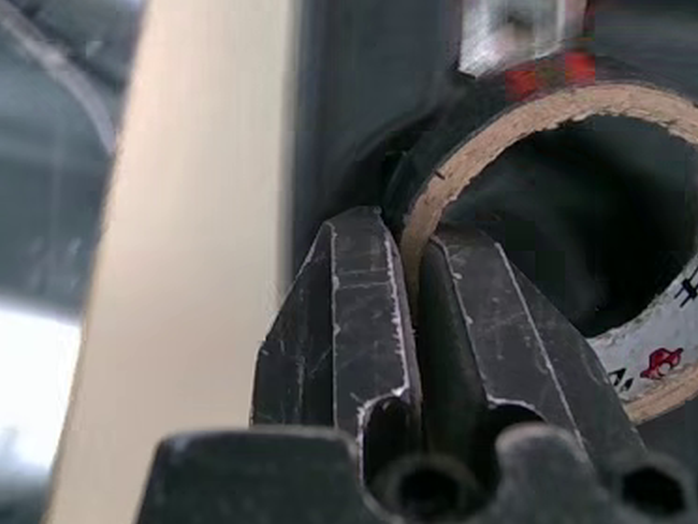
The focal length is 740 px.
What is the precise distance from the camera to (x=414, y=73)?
11.3 centimetres

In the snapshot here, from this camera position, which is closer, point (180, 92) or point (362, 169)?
point (362, 169)

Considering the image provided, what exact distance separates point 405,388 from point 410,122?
5.6 centimetres

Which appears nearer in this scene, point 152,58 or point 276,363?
point 276,363

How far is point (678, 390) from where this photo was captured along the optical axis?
0.099m

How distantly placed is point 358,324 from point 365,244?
22 mm

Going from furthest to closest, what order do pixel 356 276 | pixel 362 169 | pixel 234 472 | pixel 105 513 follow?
pixel 105 513 > pixel 362 169 > pixel 356 276 > pixel 234 472

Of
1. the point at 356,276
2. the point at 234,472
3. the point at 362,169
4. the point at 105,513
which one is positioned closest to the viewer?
the point at 234,472

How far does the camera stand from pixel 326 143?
11.3 cm

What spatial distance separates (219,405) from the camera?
0.136 m

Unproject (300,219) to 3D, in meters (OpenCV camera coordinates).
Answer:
(-0.007, -0.007, 0.117)

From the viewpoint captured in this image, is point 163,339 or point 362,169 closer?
point 362,169

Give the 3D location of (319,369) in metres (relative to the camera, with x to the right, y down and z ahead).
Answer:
(-0.003, 0.009, 0.067)

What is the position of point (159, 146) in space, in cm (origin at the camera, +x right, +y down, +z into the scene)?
(-3.6, -2.2, 14.3)

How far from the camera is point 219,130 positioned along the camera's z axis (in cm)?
14.3

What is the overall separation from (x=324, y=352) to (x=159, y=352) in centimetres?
7.7

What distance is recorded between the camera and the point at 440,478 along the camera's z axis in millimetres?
64

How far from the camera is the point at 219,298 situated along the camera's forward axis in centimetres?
13.8

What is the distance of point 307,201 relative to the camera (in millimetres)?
114

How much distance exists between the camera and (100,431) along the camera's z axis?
13.7 centimetres

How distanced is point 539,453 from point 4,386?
0.912ft

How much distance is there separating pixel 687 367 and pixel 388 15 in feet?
0.222

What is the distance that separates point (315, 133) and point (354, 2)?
0.023 m
